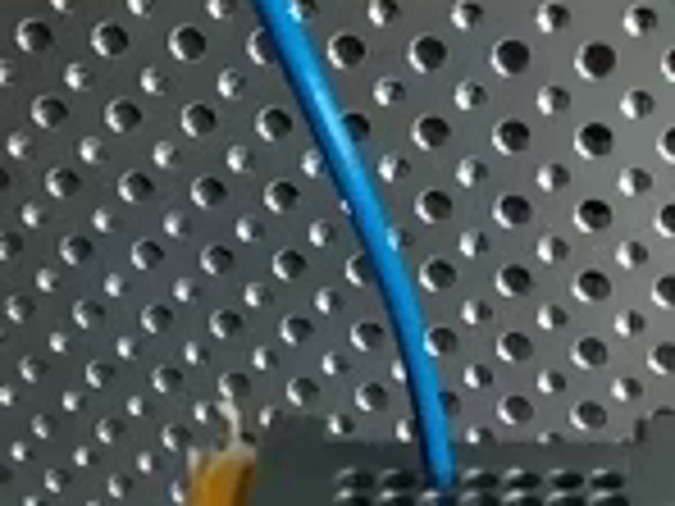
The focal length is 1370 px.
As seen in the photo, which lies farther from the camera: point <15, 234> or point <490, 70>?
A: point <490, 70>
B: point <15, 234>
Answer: B: point <15, 234>
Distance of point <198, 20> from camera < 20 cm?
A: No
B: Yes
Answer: A: No
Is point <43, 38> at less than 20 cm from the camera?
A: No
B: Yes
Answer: A: No
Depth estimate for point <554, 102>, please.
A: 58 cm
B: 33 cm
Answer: B: 33 cm
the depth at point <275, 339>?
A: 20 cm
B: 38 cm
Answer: B: 38 cm
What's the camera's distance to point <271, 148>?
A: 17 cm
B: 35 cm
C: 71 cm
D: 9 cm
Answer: B: 35 cm
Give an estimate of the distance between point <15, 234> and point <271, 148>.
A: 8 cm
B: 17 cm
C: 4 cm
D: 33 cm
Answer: A: 8 cm
